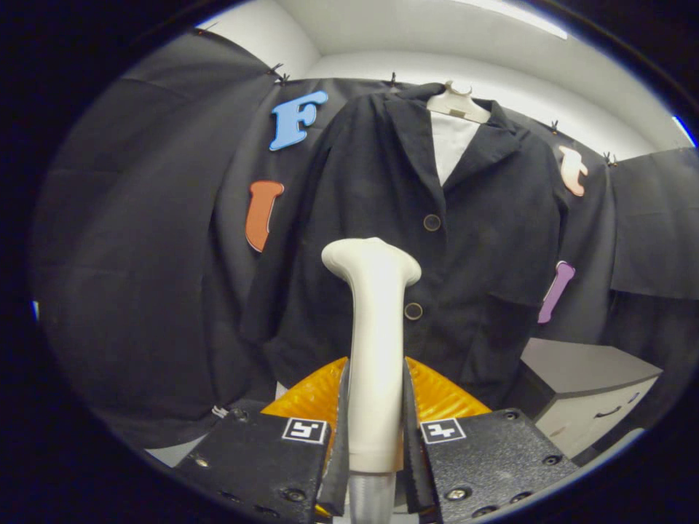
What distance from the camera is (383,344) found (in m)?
0.12

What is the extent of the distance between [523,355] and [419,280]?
276mm

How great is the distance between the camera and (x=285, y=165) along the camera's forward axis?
796mm

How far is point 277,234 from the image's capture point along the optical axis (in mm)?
321

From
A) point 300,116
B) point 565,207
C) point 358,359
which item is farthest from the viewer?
point 300,116

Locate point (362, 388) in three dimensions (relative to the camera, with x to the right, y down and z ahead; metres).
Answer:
(0.004, 0.074, 0.102)

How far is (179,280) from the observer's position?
0.70 m

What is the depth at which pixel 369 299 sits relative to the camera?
0.14 m

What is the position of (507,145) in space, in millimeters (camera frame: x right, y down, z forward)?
(236, -213, 256)

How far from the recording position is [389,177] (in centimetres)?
28.8

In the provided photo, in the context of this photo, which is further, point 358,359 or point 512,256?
point 512,256

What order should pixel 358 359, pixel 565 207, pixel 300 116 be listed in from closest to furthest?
pixel 358 359 → pixel 565 207 → pixel 300 116

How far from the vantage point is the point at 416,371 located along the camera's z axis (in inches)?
4.44

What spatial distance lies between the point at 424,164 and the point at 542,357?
0.43m

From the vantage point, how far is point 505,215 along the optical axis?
10.32 inches

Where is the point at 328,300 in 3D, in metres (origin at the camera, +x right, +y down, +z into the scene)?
(-0.027, 0.053, 0.284)

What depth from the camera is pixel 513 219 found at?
0.26 metres

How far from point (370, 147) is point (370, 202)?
101 mm

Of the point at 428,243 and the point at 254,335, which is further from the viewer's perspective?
the point at 254,335

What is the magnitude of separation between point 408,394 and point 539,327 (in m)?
0.99

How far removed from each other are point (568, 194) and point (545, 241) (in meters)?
0.76

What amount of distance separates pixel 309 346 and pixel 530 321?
30.8 centimetres

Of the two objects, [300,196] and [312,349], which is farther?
[300,196]
